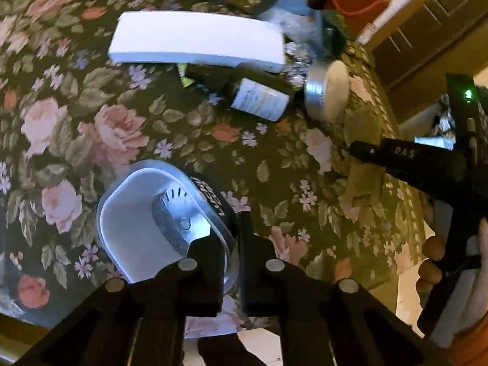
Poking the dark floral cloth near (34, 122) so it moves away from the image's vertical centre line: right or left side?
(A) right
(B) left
A
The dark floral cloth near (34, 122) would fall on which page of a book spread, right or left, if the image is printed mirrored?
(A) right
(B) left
A
